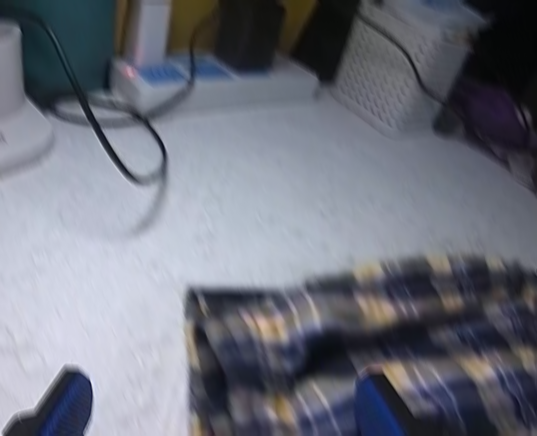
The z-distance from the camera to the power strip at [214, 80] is 32.0 cm.
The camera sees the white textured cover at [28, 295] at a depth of 16.0 cm.
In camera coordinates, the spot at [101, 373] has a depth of 14.7 cm.
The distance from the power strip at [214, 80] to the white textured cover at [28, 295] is 22.8 cm.
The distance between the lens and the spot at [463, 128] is 45.7 cm.
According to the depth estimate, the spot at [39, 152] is 22.7 cm from the camera.
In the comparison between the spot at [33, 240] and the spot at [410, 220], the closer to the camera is the spot at [33, 240].
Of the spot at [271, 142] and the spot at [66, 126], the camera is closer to the spot at [66, 126].
